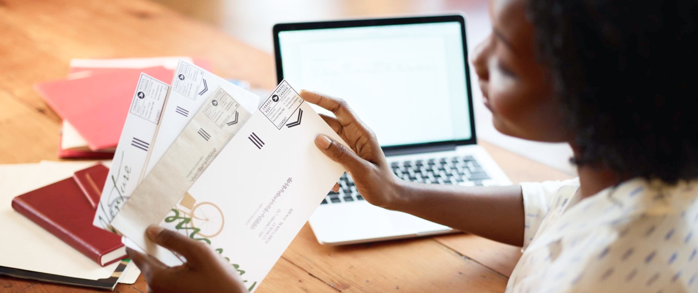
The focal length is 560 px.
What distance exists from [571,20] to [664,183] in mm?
184

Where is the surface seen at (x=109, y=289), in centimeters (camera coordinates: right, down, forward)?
(-30, 18, 70)

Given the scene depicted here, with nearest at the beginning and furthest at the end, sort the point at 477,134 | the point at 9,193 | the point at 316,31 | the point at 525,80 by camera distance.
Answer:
the point at 525,80 → the point at 9,193 → the point at 316,31 → the point at 477,134

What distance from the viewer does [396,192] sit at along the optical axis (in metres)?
0.76

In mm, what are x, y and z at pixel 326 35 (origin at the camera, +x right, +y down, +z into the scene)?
(-42, -201, 1011)

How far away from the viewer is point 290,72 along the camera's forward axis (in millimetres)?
995

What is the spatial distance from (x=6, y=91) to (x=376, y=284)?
92 cm

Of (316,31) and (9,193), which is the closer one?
(9,193)

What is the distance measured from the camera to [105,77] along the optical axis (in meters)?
1.22

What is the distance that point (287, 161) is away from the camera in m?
0.66

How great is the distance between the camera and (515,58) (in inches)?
20.2

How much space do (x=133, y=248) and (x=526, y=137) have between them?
0.44 meters

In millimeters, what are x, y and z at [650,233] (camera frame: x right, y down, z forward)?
(285, 82, 524)

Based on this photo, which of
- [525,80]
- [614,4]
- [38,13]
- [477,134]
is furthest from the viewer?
[38,13]

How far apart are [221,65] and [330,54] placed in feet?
1.50

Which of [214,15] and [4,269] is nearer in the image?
[4,269]

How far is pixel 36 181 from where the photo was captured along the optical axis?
888mm

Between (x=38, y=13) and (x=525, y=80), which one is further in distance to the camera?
(x=38, y=13)

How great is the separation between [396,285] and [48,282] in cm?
44

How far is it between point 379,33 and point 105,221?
0.62 metres

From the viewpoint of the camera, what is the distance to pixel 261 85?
1.30m

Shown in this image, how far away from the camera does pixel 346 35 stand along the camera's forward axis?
1.02 m

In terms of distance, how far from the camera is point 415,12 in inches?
92.5
